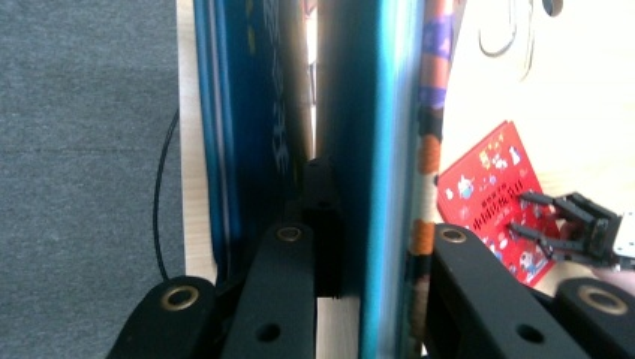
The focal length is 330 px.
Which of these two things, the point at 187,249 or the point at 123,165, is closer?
the point at 187,249

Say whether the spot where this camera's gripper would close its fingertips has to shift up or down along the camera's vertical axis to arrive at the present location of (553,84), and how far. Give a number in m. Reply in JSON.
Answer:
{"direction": "up", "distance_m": 0.155}

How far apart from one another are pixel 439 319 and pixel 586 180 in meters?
0.655

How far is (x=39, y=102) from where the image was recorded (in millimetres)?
805

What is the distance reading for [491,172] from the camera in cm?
46.2

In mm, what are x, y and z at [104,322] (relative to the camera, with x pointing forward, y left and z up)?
(868, 575, -385)

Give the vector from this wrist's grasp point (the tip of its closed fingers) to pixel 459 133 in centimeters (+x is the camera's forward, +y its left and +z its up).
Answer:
(33.9, -18.7, 6.6)

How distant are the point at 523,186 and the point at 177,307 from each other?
0.543m

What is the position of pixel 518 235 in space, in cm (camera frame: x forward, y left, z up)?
(46.1, -28.7, -8.0)

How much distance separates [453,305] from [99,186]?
99.6cm

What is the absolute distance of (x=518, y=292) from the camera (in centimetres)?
5.7

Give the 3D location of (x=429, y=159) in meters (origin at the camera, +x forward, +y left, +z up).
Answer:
(0.052, -0.018, 0.003)

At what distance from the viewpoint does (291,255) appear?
0.069m

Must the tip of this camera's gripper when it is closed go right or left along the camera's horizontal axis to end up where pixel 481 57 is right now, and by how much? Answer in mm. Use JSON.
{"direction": "right", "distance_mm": 158}

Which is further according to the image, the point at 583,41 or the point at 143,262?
the point at 143,262

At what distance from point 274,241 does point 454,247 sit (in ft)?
0.133

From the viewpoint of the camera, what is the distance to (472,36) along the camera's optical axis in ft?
1.054

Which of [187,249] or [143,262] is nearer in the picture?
[187,249]

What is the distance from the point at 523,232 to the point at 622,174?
0.314m

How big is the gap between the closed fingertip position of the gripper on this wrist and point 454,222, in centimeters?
37.7

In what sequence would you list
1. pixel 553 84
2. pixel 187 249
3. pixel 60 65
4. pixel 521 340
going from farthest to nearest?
1. pixel 60 65
2. pixel 553 84
3. pixel 187 249
4. pixel 521 340

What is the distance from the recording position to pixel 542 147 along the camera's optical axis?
1.685 ft

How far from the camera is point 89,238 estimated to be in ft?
2.786

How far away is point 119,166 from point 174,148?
14.7cm

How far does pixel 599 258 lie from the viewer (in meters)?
0.414

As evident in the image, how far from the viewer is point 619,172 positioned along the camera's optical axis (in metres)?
0.586

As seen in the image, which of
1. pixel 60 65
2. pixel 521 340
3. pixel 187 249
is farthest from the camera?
pixel 60 65
